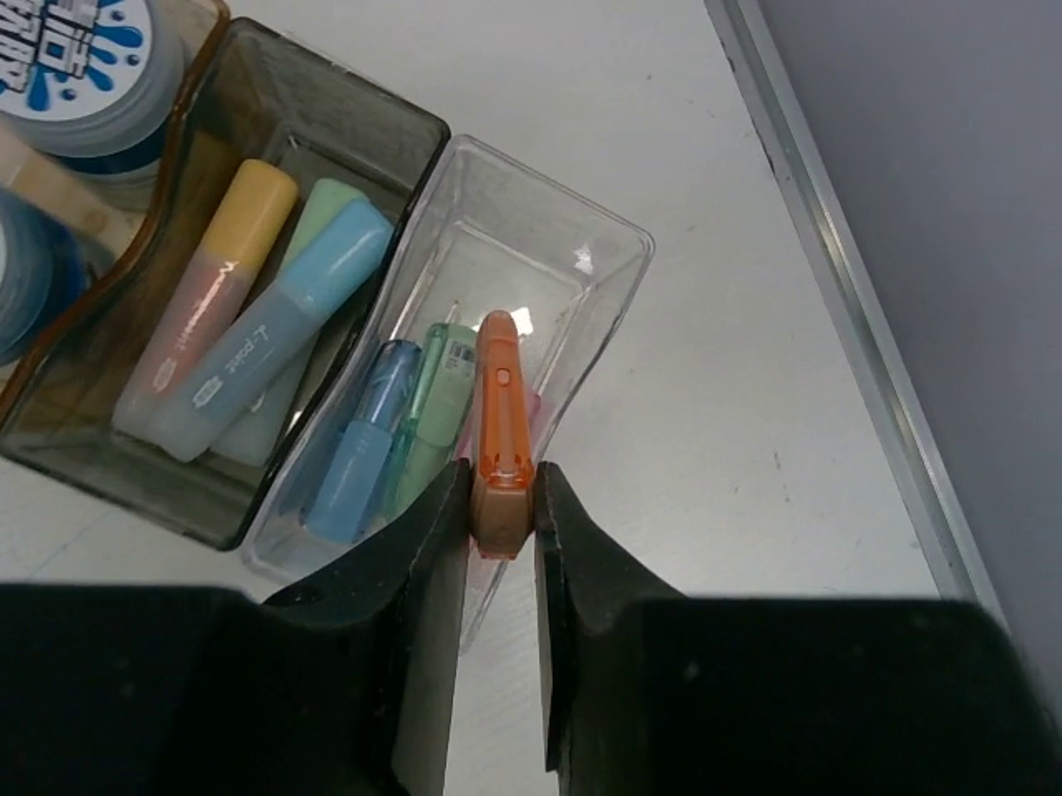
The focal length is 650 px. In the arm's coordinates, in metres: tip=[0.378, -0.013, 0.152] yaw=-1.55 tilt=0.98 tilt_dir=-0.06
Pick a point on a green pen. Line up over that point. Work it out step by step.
Green pen: pixel (425, 440)
Going straight down, the gripper lands at: (504, 479)
Gap right in the image ≈ -0.022 m
Gap up in the image ≈ 0.012 m
Image right, in the arm's axes = (cos(yaw), sin(yaw)) = (cos(-1.55), sin(-1.55)) = (0.021, -1.000)
Image up, in the arm's axes = (-sin(yaw), cos(yaw)) = (1.000, 0.021)
Move = gap right × image right + gap up × image up = -0.022 × (0.021, -1.000) + 0.012 × (1.000, 0.021) = (0.012, 0.022) m
Goal = tip + move = (0.378, -0.013) + (0.012, 0.022) = (0.390, 0.009) m
Length of the move = √(0.012² + 0.022²) = 0.025 m
Already lined up (within 0.02 m)? 0.025 ≥ 0.02, so no
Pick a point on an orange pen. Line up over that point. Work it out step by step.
Orange pen: pixel (503, 446)
Going straight down, the gripper lands at: (504, 479)
Gap right in the image ≈ -0.001 m
Gap up in the image ≈ 0.007 m
Image right, in the arm's axes = (cos(yaw), sin(yaw)) = (cos(-1.55), sin(-1.55)) = (0.021, -1.000)
Image up, in the arm's axes = (-sin(yaw), cos(yaw)) = (1.000, 0.021)
Move = gap right × image right + gap up × image up = -0.001 × (0.021, -1.000) + 0.007 × (1.000, 0.021) = (0.007, 0.001) m
Goal = tip + move = (0.378, -0.013) + (0.007, 0.001) = (0.385, -0.012) m
Length of the move = √(0.007² + 0.001²) = 0.007 m
Already lined up (within 0.02 m)? 0.007 < 0.02, so yes
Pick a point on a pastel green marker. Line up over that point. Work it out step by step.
Pastel green marker: pixel (249, 440)
Going straight down, the gripper lands at: (504, 479)
Gap right in the image ≈ -0.091 m
Gap up in the image ≈ 0.012 m
Image right, in the arm's axes = (cos(yaw), sin(yaw)) = (cos(-1.55), sin(-1.55)) = (0.021, -1.000)
Image up, in the arm's axes = (-sin(yaw), cos(yaw)) = (1.000, 0.021)
Move = gap right × image right + gap up × image up = -0.091 × (0.021, -1.000) + 0.012 × (1.000, 0.021) = (0.010, 0.091) m
Goal = tip + move = (0.378, -0.013) + (0.010, 0.091) = (0.388, 0.078) m
Length of the move = √(0.010² + 0.091²) = 0.092 m
Already lined up (within 0.02 m)? 0.092 ≥ 0.02, so no
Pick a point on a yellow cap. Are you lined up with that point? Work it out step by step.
Yellow cap: pixel (256, 206)
Going straight down, the gripper lands at: (504, 479)
Gap right in the image ≈ -0.090 m
Gap up in the image ≈ 0.103 m
Image right, in the arm's axes = (cos(yaw), sin(yaw)) = (cos(-1.55), sin(-1.55)) = (0.021, -1.000)
Image up, in the arm's axes = (-sin(yaw), cos(yaw)) = (1.000, 0.021)
Move = gap right × image right + gap up × image up = -0.090 × (0.021, -1.000) + 0.103 × (1.000, 0.021) = (0.101, 0.092) m
Goal = tip + move = (0.378, -0.013) + (0.101, 0.092) = (0.479, 0.079) m
Length of the move = √(0.101² + 0.092²) = 0.137 m
Lined up (within 0.02 m)? 0.137 ≥ 0.02, so no
